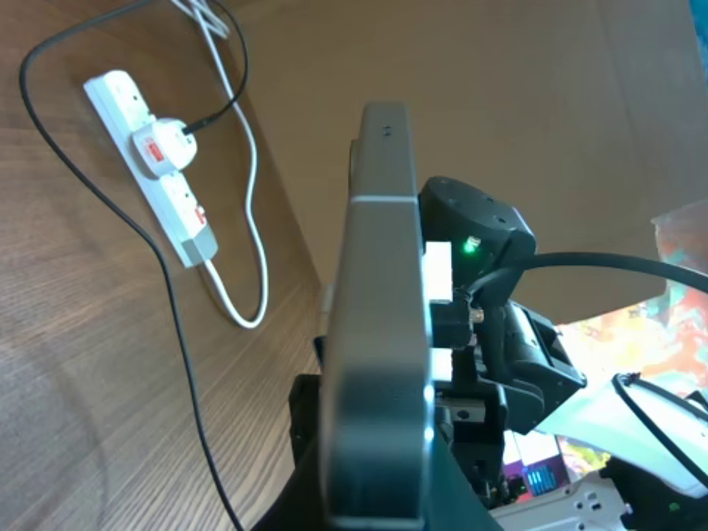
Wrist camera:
### What is the distance between the camera and the spot at pixel (86, 440)? [inches] Tell me briefly.
Somewhere near 13.2 inches.

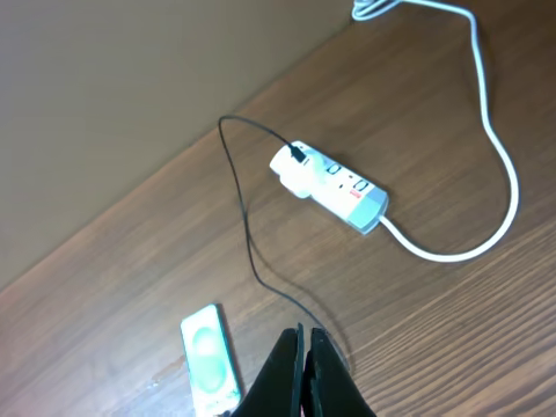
### What is the distance between the camera and the spot at pixel (526, 57)? [inches] Tell me briefly.
Somewhere near 20.7 inches.

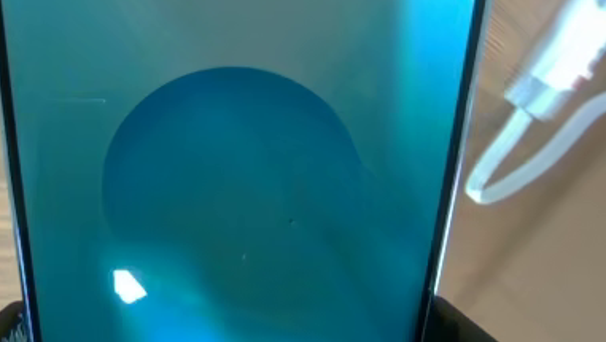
### What is the distance between the camera and the spot at pixel (296, 81)? [inches] Tell me briefly.
Somewhere near 3.0 inches.

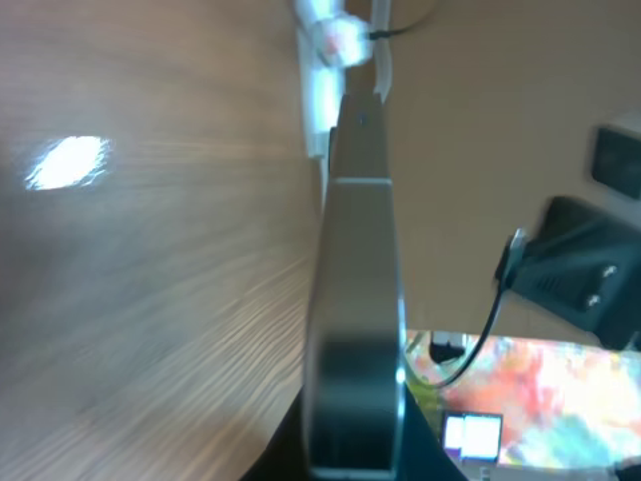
### What is the distance between the camera and the spot at pixel (194, 203)? [inches] Tell me briefly.
Somewhere near 12.1 inches.

